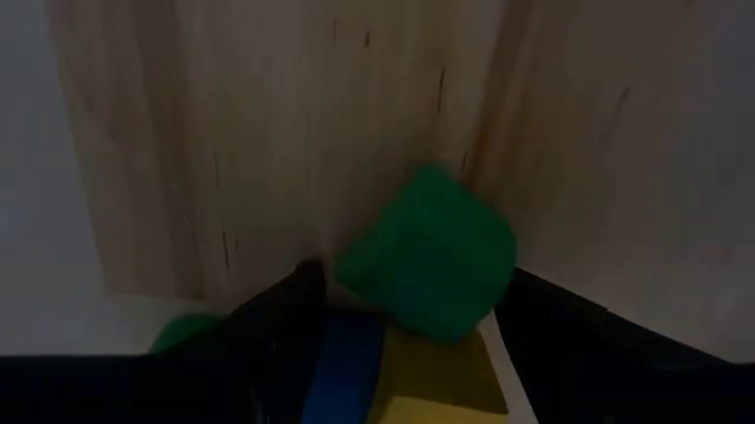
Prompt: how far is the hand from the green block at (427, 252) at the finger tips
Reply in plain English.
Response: roughly 29 mm

